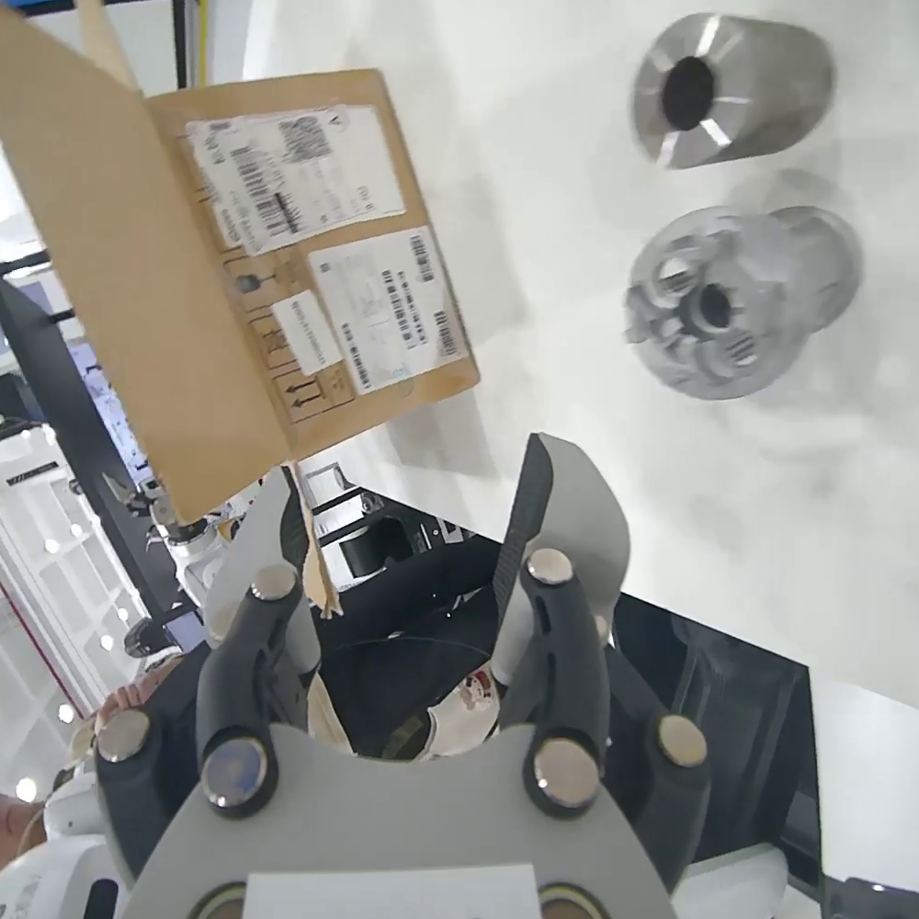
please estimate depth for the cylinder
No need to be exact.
That's 11 cm.

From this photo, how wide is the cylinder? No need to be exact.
Something like 4 cm.

